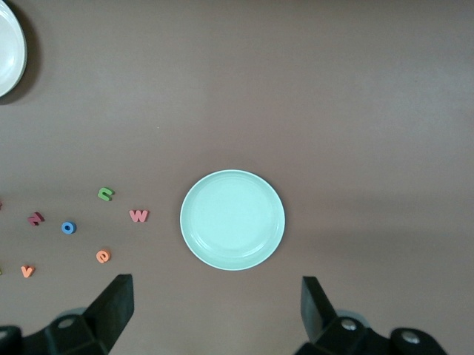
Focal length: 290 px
[request] After going 90 centimetres forward, am I still short of the blue plate at (232, 214)?
[reply] No.
[request] Give the horizontal offset in the image from the fingertips to the blue plate at (232, 214). (in cm)
[reply] 0.3 centimetres right.
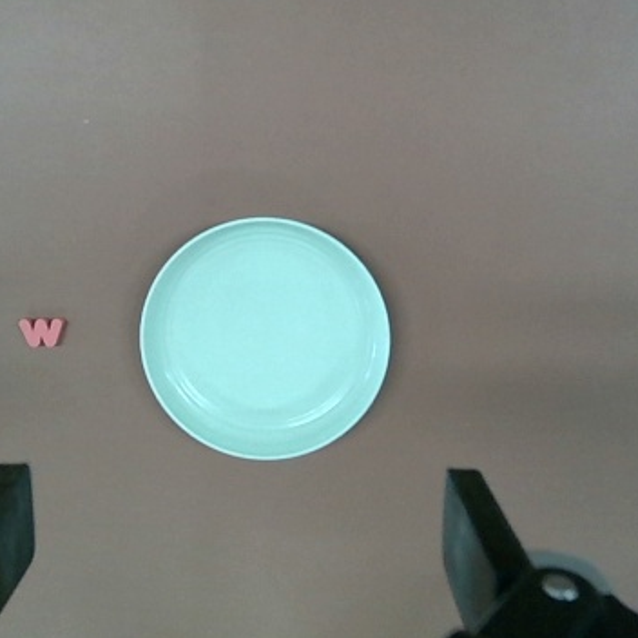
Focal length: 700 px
[request] After going 19 centimetres forward, am I still short of the blue plate at (263, 318)?
[reply] Yes.
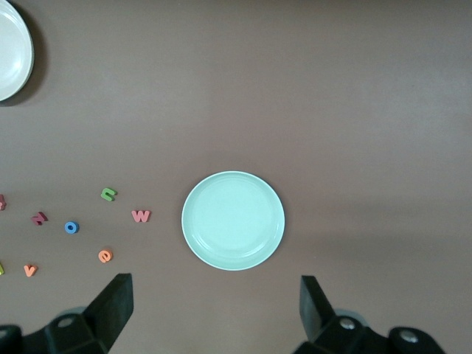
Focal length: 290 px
[request] After going 90 centimetres forward, am I still short of the blue plate at (233, 219)?
[reply] No.
